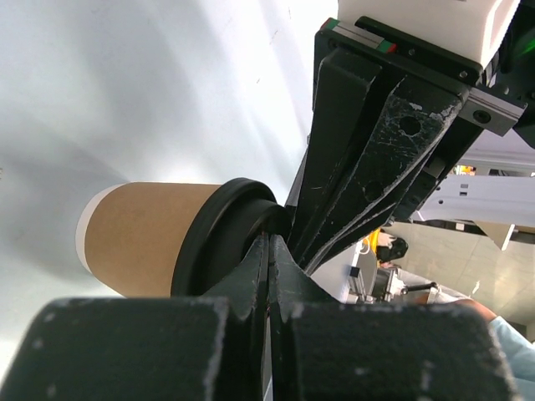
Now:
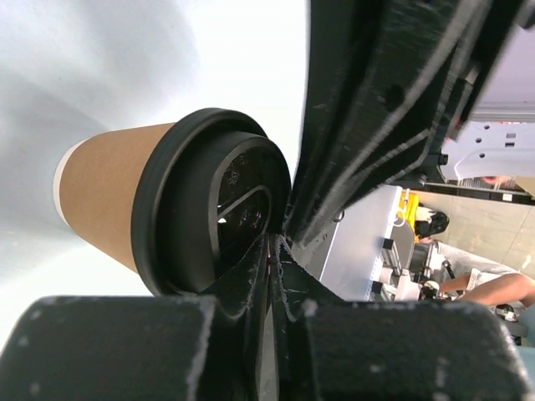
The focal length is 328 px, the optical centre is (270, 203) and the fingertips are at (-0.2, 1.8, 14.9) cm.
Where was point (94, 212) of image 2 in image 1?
[126, 260]
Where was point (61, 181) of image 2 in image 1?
[88, 227]
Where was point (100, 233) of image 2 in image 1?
[129, 280]
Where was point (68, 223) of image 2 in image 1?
[89, 268]
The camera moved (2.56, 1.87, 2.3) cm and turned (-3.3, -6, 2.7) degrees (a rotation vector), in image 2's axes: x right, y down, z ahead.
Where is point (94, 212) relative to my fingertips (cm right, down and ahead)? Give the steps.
Match in image 1: (126, 260)
Lens distortion: small
With the camera's turn undone = (126, 260) rotated by (3.3, 6, -2.7) degrees = (169, 245)
Shift in x = 169 - 94 = 75 px
Pixels from centre = 169 - 270 = -101 px
Depth = (focal length × move right - pixels from centre × move ahead) / shift = (328 × 2.56 - (-101) × 2.3) / 75 = (839.68 - (-232.3)) / 75 = 1071.98 / 75 = 14.3 cm
Right of the camera = (x - centre x) × depth / focal length = (94 - 270) × 14.3 / 328 = -7.7 cm
Down from the camera = (y - centre y) × depth / focal length = (212 - 203) × 14.3 / 328 = 0.4 cm
Offset = (right, down, depth) - fingertips = (-7.7, 0.4, 14.3) - (-0.2, 1.8, 14.9) = (-7.5, -1.4, -0.6) cm
Between the fingers? no
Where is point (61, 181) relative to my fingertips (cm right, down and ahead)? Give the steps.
Match in image 1: (88, 227)
Lens distortion: small
With the camera's turn undone = (88, 227) rotated by (3.3, 6, -2.7) degrees = (132, 215)
Shift in x = 132 - 61 = 71 px
Pixels from centre = 132 - 270 = -138 px
Depth = (focal length × move right - pixels from centre × move ahead) / shift = (328 × 2.56 - (-138) × 2.3) / 71 = (839.68 - (-317.4)) / 71 = 1157.08 / 71 = 16.3 cm
Right of the camera = (x - centre x) × depth / focal length = (61 - 270) × 16.3 / 328 = -10.4 cm
Down from the camera = (y - centre y) × depth / focal length = (181 - 203) × 16.3 / 328 = -1.1 cm
Offset = (right, down, depth) - fingertips = (-10.4, -1.1, 16.3) - (-0.2, 1.8, 14.9) = (-10.2, -2.9, 1.4) cm
Between the fingers? no
